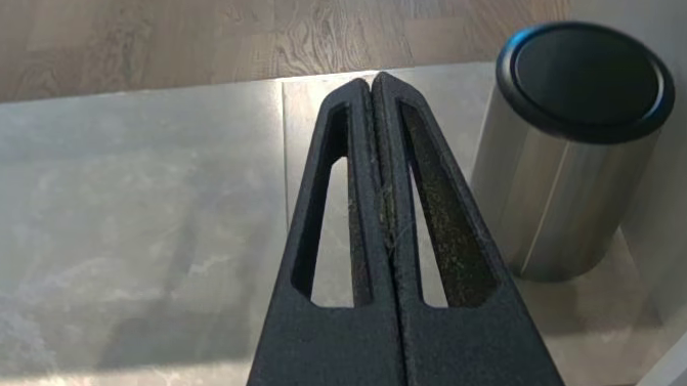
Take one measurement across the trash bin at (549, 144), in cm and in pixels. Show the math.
Physical size ≈ 19.4 cm
Edges: (486, 116), (636, 184)
Size in pixels = sqrt((636 - 486)^2 + (184 - 116)^2) = 165 px
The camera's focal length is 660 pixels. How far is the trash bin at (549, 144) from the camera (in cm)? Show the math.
Depth = focal length * physical size / size in pixels = 660 * 19.4 / 165 = 77.6 cm
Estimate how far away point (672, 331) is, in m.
0.847
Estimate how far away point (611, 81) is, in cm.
77.1
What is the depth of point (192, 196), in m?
1.052
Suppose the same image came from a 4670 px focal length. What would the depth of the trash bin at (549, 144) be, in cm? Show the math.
Depth = focal length * physical size / size in pixels = 4670 * 19.4 / 165 = 549.1 cm
